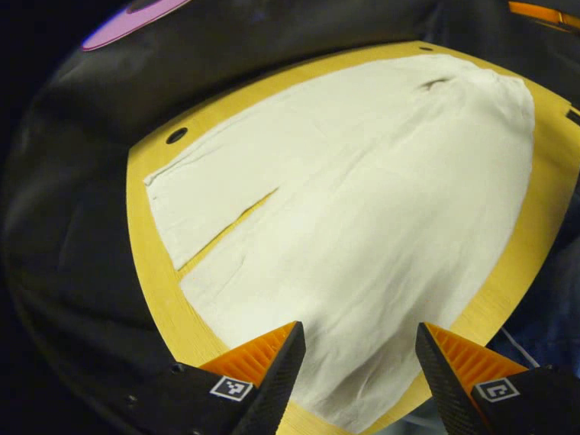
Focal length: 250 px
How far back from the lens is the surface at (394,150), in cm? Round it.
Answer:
That's 28 centimeters.
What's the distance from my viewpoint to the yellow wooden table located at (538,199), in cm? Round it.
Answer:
It's roughly 18 centimeters from the lens.
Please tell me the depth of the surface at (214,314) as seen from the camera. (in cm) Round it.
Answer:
Roughly 22 centimeters from the viewpoint.
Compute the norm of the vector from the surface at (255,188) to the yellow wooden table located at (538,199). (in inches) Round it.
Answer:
My estimate is 14 inches.
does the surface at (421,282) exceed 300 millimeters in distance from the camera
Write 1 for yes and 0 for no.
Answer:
0
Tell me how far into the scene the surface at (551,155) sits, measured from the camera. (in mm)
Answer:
Depth: 206 millimeters.
